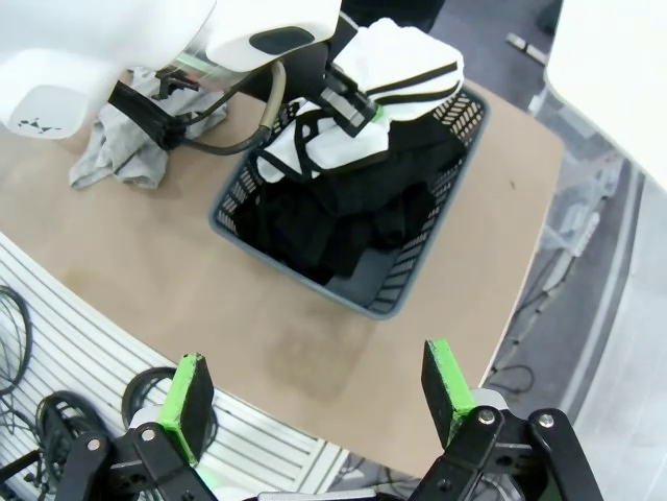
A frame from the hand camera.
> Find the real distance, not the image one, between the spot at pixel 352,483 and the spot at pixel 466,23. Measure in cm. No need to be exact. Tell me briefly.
The spot at pixel 352,483 and the spot at pixel 466,23 are 215 centimeters apart.
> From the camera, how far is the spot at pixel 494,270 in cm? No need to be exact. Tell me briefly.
The estimated depth of the spot at pixel 494,270 from the camera is 52 centimeters.
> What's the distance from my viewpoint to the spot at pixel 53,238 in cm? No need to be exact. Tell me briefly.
The range from the camera to the spot at pixel 53,238 is 48 centimeters.
